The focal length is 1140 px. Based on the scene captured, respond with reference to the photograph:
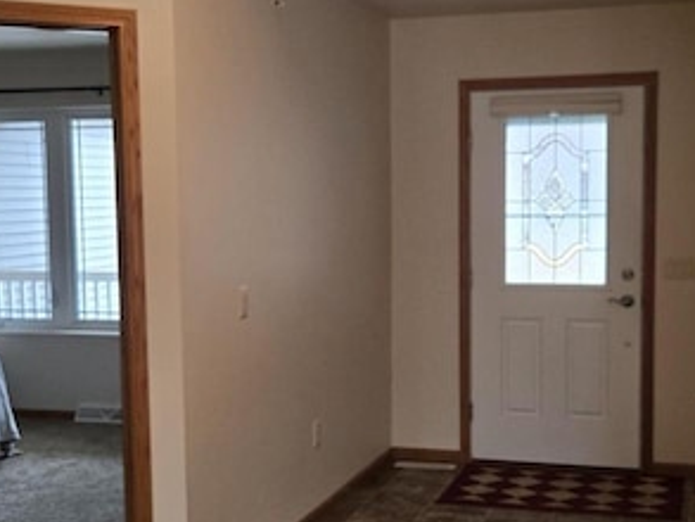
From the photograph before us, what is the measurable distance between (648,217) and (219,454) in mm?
2796

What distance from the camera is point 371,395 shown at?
5.95 m

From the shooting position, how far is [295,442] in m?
4.90

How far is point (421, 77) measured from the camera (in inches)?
243

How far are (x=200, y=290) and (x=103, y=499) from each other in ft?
6.77

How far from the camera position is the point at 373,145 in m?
5.95

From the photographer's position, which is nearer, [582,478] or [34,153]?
[582,478]

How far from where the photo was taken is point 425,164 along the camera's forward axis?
20.4 ft

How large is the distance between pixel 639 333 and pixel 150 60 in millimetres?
3212

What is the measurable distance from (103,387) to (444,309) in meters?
2.67

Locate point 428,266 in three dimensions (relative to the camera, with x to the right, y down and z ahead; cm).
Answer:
(44, 3, 625)

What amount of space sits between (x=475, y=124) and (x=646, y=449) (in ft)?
6.37

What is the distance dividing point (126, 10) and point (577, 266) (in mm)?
3115

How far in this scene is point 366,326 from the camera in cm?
587

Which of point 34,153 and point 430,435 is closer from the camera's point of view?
point 430,435

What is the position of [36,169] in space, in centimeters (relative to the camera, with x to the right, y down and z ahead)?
(-211, -62, 789)

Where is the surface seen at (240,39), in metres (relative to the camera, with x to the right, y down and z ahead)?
(-0.40, -0.82, 4.32)

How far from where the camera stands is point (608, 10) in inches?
230

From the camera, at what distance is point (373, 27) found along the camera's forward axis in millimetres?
5915

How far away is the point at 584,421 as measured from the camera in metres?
6.05

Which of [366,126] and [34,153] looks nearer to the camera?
[366,126]
